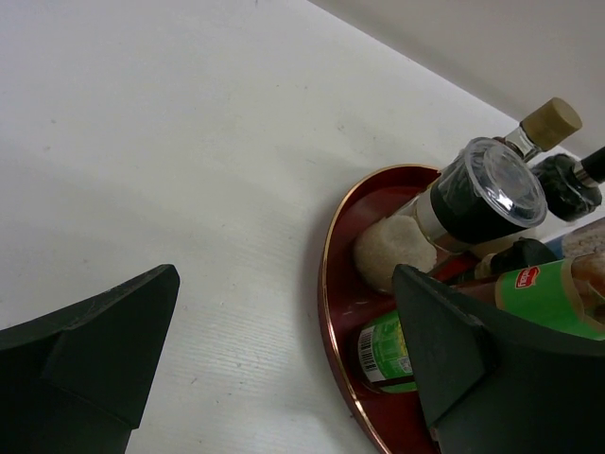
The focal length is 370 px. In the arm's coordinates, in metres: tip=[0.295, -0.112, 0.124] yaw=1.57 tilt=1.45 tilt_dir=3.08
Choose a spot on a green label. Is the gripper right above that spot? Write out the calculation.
Green label: pixel (539, 293)
Where the gripper would land: (212, 342)
Gap right in the image ≈ 0.102 m
Gap up in the image ≈ -0.006 m (as if seen from straight overhead; perspective puts the point's pixel above the landing spot)
Image right, in the arm's axes = (cos(yaw), sin(yaw)) = (cos(1.57), sin(1.57)) = (0.001, 1.000)
Image up, in the arm's axes = (-sin(yaw), cos(yaw)) = (-1.000, 0.001)
Move = gap right · image right + gap up · image up = 0.102 · (0.001, 1.000) + (-0.006) · (-1.000, 0.001) = (0.006, 0.102) m
New position = tip + move = (0.295, -0.112) + (0.006, 0.102) = (0.301, -0.010) m
Distance to move = √(0.006² + 0.102²) = 0.102 m
Lined up (within 0.02 m)? 0.102 ≥ 0.02, so no
